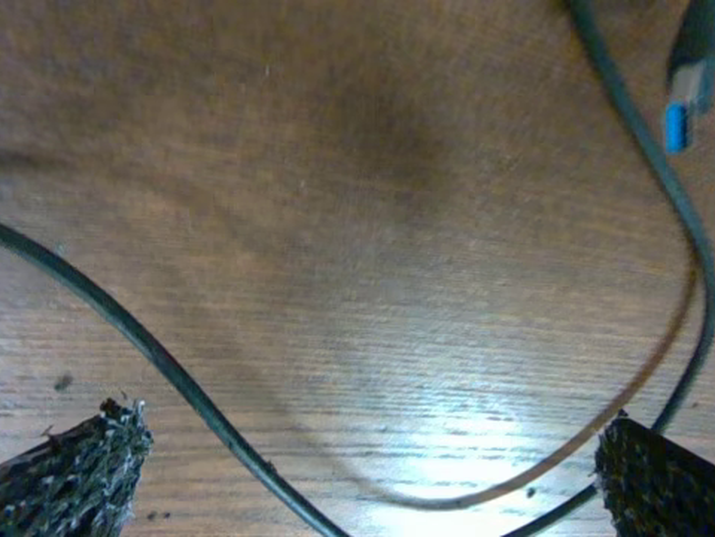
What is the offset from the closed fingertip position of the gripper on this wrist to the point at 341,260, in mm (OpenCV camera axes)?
(-8, -36, 32)

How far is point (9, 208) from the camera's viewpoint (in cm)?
11.1

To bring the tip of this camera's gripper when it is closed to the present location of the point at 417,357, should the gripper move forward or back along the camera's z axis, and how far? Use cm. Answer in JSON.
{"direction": "forward", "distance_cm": 4.4}

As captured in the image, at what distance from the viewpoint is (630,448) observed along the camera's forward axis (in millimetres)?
88

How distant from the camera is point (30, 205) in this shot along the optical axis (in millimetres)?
112

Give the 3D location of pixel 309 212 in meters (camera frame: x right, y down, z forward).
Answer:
(-0.012, -0.014, 0.122)

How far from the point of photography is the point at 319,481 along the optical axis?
14.6 centimetres

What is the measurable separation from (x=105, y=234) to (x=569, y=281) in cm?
12.5

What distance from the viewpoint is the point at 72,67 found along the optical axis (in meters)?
0.105

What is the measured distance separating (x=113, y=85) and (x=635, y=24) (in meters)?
0.128

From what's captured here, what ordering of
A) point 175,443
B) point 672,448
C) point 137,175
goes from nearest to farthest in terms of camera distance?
point 672,448
point 137,175
point 175,443

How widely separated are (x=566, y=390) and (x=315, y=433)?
0.081 meters

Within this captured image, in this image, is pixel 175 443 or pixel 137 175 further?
pixel 175 443

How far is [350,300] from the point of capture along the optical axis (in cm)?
13.1

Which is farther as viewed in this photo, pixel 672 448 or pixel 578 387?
pixel 578 387

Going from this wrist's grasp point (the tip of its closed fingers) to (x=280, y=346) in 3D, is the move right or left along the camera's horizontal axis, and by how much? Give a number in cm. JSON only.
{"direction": "left", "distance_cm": 2.4}

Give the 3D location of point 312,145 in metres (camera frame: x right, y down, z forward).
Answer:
(-0.011, -0.030, 0.118)

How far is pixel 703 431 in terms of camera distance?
6.61 inches

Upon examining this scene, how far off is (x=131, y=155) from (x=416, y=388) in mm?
96

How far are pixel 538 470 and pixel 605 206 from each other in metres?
0.090

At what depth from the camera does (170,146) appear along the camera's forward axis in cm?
11.3

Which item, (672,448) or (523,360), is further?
(523,360)

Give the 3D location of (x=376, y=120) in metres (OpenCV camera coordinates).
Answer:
(0.005, -0.036, 0.118)

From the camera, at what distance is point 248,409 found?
0.443 ft

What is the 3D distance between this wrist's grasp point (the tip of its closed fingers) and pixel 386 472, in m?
0.062

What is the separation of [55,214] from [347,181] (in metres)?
0.068

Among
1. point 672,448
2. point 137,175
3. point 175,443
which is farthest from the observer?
point 175,443
